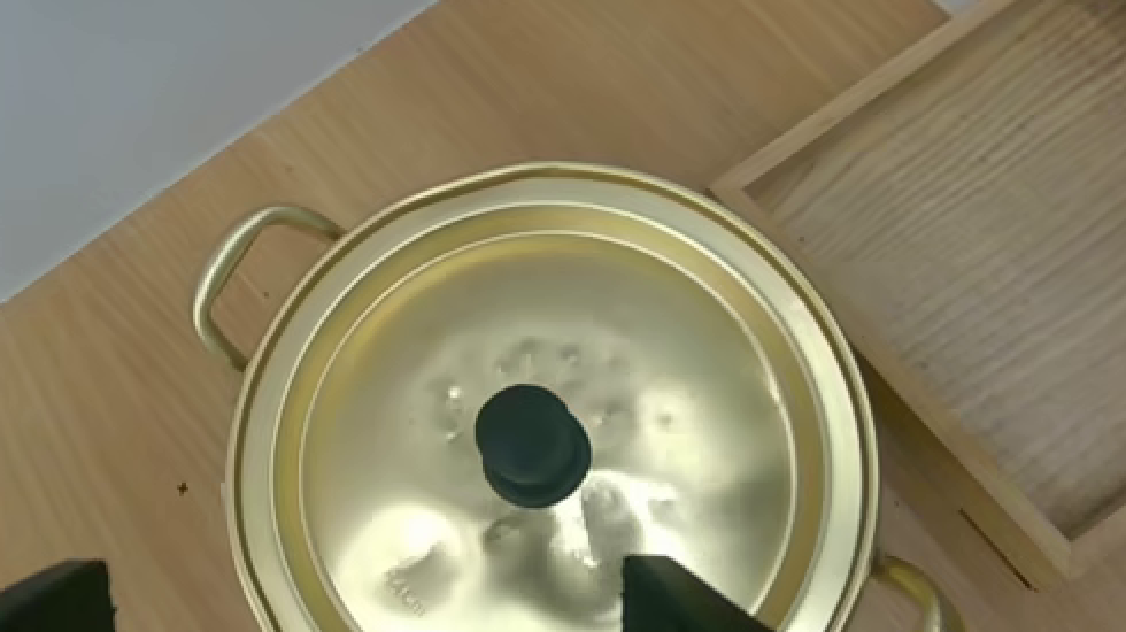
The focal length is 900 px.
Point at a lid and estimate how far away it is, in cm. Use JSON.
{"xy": [683, 394], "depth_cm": 23.4}
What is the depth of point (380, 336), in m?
0.259
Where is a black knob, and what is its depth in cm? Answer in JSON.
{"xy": [529, 435], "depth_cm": 21.0}
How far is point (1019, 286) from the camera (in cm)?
29.0
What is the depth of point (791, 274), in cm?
23.9
